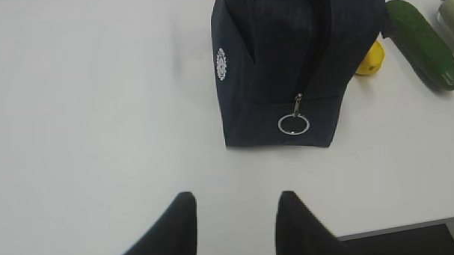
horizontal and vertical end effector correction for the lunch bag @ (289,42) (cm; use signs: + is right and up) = [+4.6, +2.4]
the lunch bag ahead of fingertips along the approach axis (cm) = 20.5
